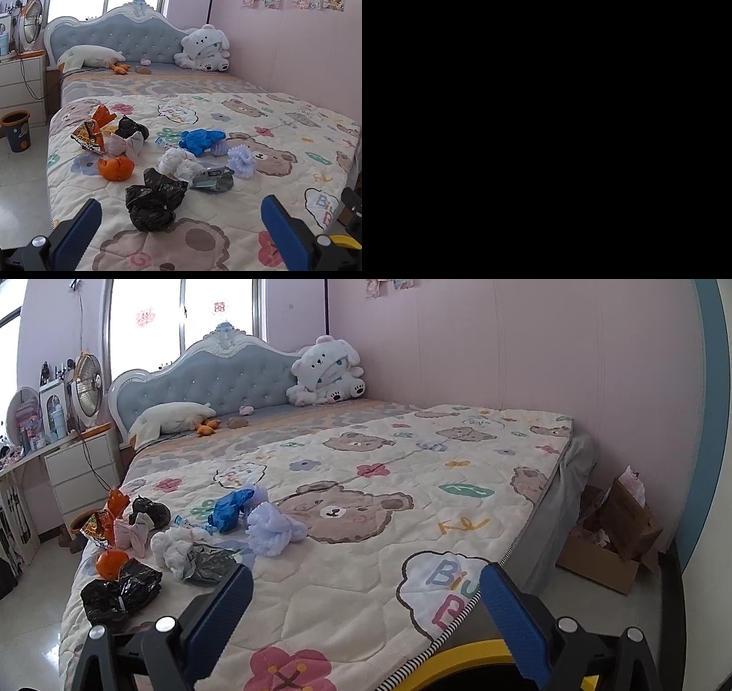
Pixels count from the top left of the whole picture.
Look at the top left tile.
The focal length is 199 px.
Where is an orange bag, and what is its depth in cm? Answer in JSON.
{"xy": [116, 167], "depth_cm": 33.4}
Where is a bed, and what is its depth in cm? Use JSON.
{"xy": [245, 124], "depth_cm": 75.2}
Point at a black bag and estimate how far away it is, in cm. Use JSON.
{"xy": [153, 202], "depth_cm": 24.9}
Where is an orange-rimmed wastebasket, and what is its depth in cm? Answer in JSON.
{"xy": [15, 130], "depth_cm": 112.1}
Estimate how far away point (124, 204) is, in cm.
29.6
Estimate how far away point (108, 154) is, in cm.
40.8
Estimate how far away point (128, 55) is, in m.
2.007
